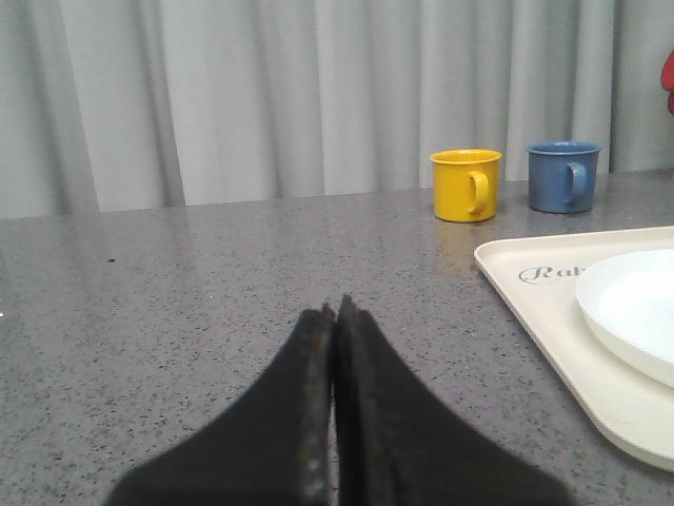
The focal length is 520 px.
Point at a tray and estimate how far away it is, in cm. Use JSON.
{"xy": [532, 271], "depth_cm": 41.4}
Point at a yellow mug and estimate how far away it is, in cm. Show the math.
Position in the image: (464, 173)
Edge pixels: (434, 185), (497, 185)
Size in the image = 497 - 434 = 63 px
True size ≈ 6.6 cm
Depth = focal length × true size / size in the image = 520 × 6.6 / 63 = 54.5 cm
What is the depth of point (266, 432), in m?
0.068
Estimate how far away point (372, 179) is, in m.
0.725
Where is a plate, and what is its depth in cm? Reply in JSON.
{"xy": [626, 290], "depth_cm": 36.0}
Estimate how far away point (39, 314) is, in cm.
41.6
